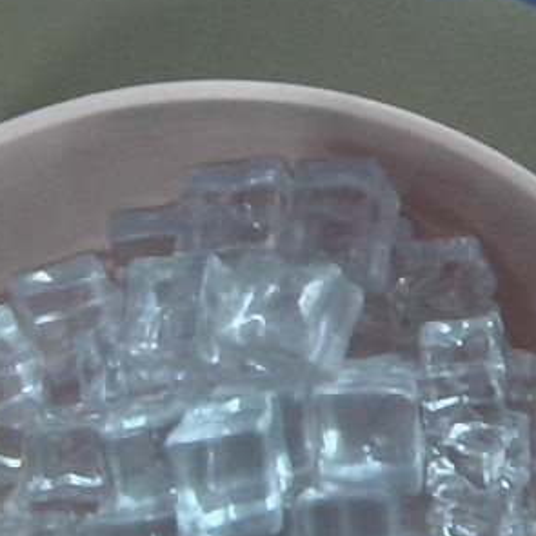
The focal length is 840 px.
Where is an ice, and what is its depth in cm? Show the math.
Location: (228, 446)
Opposite edges: (218, 402), (240, 535)
Span in pixels = √((240 - 218)² + (535 - 402)²) = 135 px
Real span ≈ 3.0 cm
Distance = focal length · real span / span in pixels = 840 · 3.0 / 135 = 18.7 cm
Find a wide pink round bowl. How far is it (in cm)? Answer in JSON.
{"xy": [22, 195], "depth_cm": 17.3}
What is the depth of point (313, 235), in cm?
18.7
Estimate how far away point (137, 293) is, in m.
0.185
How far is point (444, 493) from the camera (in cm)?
19.2
